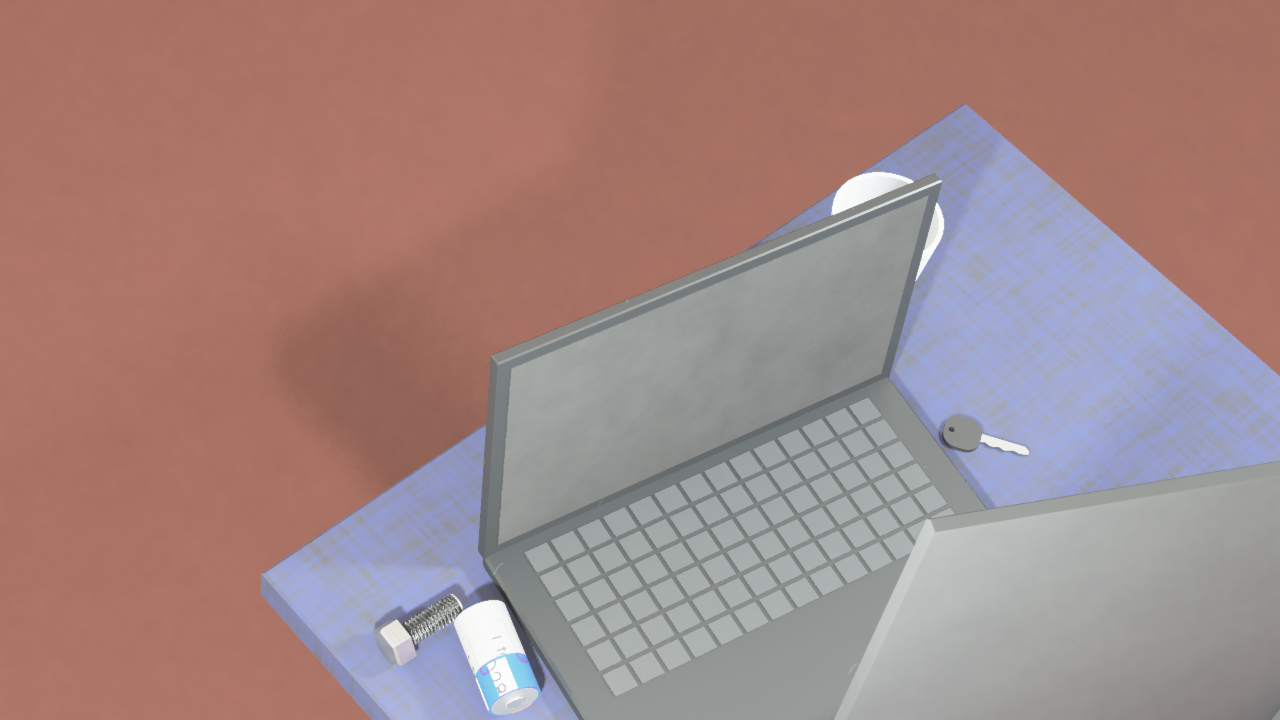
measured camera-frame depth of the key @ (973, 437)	158 centimetres.
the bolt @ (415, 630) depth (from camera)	142 centimetres.
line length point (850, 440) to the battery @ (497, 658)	29 centimetres.
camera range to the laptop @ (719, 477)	152 centimetres.
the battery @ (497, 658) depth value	140 centimetres.
